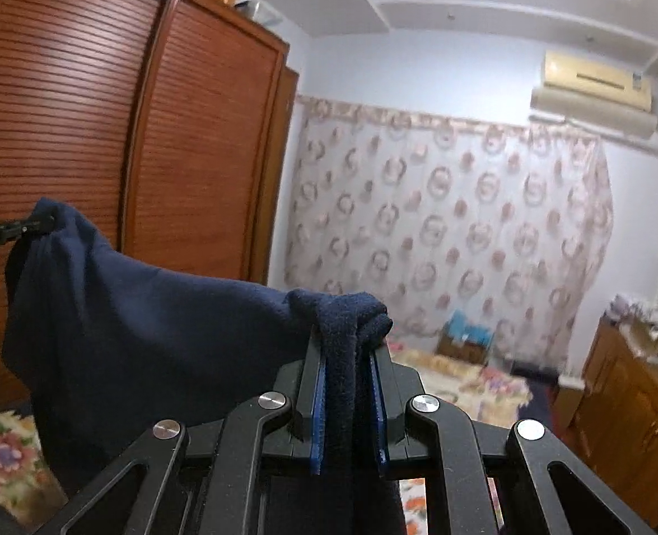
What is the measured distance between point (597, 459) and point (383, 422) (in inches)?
78.61

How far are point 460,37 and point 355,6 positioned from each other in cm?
77.0

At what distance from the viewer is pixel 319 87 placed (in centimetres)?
244.4

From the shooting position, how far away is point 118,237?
1054mm

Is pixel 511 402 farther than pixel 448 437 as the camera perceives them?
Yes

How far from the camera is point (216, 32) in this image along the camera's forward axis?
1094 mm

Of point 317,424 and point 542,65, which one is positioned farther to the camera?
point 542,65

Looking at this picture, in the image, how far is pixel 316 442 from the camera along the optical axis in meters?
0.070

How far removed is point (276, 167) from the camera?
8.054ft

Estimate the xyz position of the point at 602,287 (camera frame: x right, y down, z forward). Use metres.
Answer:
(1.769, 0.165, 1.725)

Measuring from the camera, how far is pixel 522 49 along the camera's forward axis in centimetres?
172.9

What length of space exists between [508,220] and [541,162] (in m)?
0.442

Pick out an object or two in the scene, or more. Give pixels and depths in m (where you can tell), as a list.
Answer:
- wooden wardrobe (74, 165): 0.827 m
- cloth (141, 332)

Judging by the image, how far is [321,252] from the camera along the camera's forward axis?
2595mm

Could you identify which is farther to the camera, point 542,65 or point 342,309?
point 542,65

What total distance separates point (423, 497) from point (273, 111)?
1.643 metres

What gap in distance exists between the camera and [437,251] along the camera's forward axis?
2219 mm

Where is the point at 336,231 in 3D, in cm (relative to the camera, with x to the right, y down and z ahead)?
(5.6, -26.1, 251.3)
